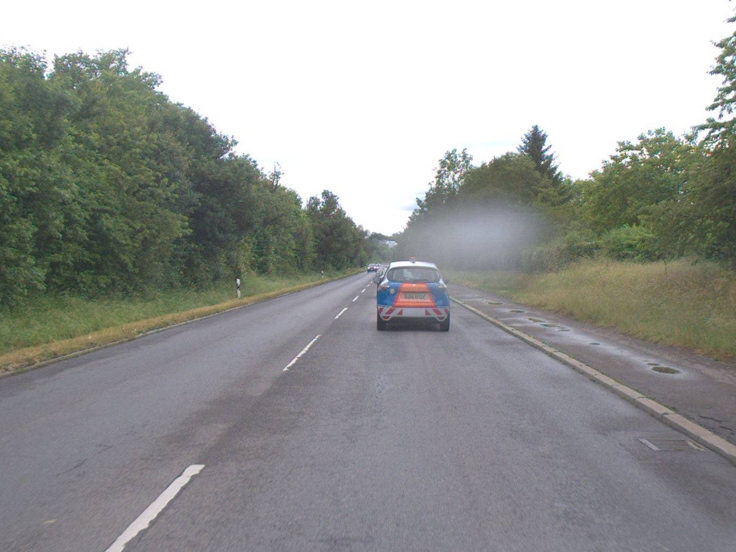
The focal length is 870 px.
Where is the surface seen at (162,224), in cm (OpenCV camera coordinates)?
(-752, -180, 3222)

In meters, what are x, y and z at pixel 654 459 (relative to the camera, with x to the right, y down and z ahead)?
(2.32, 1.42, 7.00)

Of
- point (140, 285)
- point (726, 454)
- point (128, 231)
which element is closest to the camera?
point (726, 454)

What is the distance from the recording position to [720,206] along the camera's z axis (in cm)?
2264

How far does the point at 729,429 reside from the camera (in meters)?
7.79

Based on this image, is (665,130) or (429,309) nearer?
(429,309)

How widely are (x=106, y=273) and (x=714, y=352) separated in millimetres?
22588

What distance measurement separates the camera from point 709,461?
22.8 ft

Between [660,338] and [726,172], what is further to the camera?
[726,172]

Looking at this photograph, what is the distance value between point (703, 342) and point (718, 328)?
1527 millimetres

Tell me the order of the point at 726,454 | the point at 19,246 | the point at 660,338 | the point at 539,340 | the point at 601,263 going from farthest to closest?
the point at 601,263 > the point at 19,246 > the point at 539,340 > the point at 660,338 > the point at 726,454

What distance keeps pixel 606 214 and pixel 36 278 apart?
37118 millimetres

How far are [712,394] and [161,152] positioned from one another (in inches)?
1258

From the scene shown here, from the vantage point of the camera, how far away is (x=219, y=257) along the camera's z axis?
2039 inches

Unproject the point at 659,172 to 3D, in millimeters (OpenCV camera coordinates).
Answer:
(16469, -5599, 48548)

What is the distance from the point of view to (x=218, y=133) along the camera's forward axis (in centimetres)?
4529

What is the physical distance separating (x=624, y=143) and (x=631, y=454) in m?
47.8

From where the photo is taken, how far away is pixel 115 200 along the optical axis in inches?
1212

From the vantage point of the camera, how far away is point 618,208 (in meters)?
53.4

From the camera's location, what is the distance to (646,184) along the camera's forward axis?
52.0 metres

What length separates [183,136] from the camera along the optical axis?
1741 inches

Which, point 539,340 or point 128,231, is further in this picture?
point 128,231

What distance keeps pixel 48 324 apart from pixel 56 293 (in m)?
5.91
